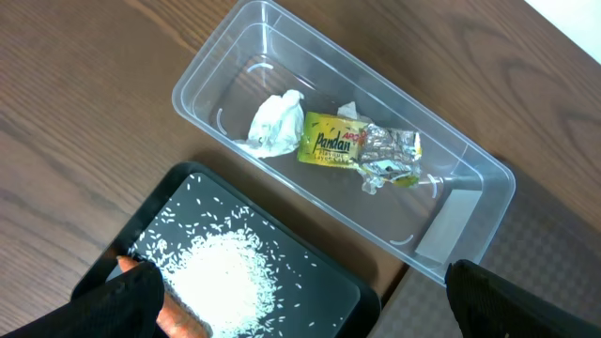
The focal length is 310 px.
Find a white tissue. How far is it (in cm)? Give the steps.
Position in the image: (276, 126)
Edge pixels: (257, 111), (299, 140)
Size in pixels = √((299 − 257)² + (140 − 111)²) = 51 px
Physical size ≈ 5.5 cm
Depth = focal length × physical size / size in pixels = 310 × 5.5 / 51 = 33.4 cm
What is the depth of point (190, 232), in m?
0.340
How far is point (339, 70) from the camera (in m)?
0.308
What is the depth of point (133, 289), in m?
0.081
